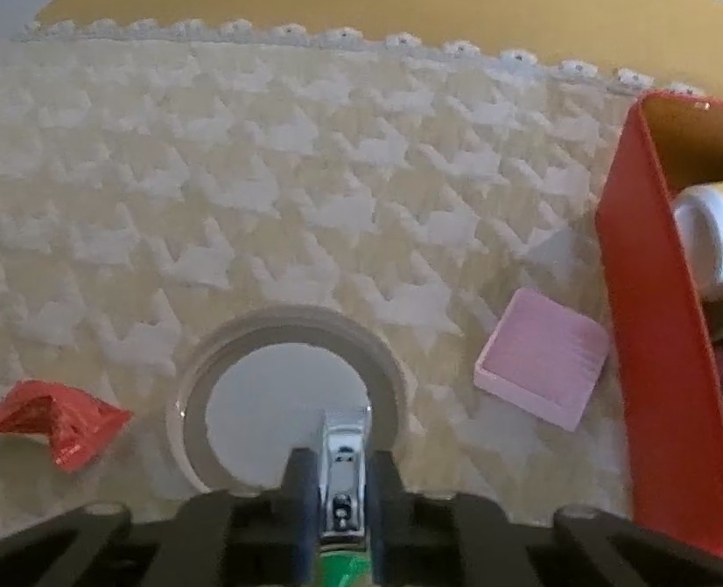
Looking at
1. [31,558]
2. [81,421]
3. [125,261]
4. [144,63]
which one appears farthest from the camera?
[144,63]

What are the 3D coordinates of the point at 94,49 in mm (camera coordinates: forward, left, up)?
(384, 174, 162)

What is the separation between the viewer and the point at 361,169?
301 mm

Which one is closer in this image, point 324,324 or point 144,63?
point 324,324

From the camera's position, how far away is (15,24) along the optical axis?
425 mm

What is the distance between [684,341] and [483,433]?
2.99 inches

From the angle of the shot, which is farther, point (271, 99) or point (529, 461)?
point (271, 99)

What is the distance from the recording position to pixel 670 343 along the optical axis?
186 millimetres

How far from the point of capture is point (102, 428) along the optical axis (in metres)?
0.203

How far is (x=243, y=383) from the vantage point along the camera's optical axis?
20.8cm

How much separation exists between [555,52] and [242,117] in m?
0.191

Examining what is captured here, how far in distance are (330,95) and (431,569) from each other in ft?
0.942

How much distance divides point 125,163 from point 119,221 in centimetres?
4.2

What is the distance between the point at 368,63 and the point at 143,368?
218 mm

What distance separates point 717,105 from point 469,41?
175 millimetres

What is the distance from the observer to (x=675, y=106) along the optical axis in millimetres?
238

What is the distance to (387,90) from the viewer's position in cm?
33.9

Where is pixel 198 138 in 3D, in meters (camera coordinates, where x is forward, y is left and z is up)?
(0.319, 0.083, 0.079)

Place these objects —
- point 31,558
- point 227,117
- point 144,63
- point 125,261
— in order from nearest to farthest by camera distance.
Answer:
point 31,558 → point 125,261 → point 227,117 → point 144,63

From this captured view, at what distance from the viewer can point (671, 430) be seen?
0.178 m

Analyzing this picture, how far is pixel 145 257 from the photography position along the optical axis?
10.62 inches

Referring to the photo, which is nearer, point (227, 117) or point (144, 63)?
point (227, 117)

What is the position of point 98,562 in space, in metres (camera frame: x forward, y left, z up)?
(0.070, 0.032, -0.033)
